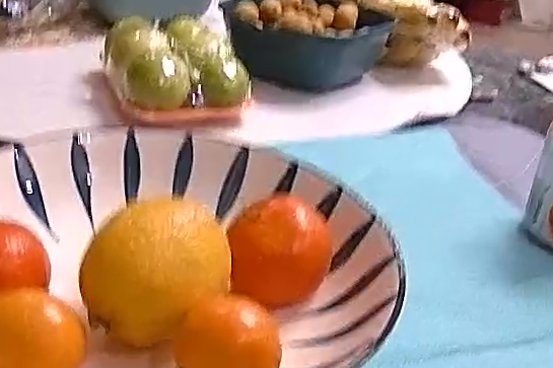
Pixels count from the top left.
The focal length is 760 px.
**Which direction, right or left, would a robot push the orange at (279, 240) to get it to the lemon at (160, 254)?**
Left

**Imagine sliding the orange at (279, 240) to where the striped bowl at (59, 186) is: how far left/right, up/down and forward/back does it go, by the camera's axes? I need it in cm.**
Left: 9.3 centimeters, up: 2.7 centimeters and forward: 4.8 centimeters

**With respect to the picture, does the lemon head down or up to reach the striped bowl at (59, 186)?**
Up

